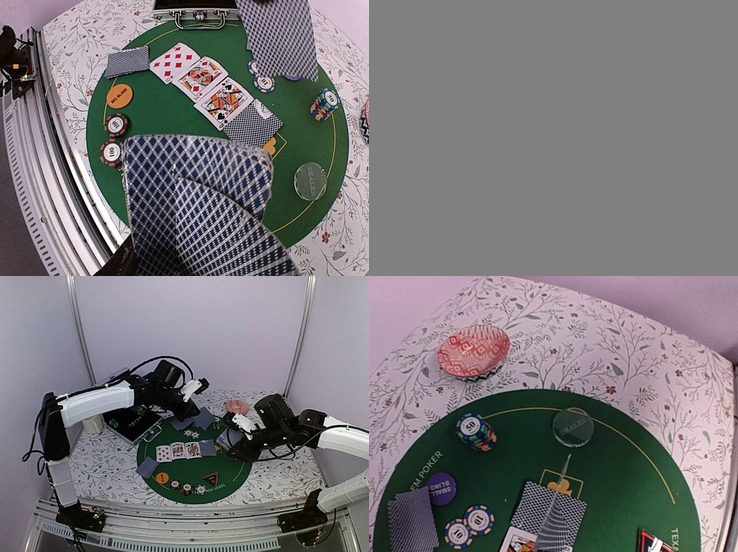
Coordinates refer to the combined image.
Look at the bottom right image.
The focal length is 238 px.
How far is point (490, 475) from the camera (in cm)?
31.8
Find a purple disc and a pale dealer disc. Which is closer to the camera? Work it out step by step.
Purple disc: pixel (442, 487), depth ~ 30.8 cm
Pale dealer disc: pixel (572, 427), depth ~ 34.0 cm
Comparison: 30.8 < 34.0
Closer to the camera: purple disc
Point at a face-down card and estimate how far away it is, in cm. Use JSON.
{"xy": [534, 505], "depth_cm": 30.0}
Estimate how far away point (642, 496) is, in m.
0.302
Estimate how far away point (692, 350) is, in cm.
42.4
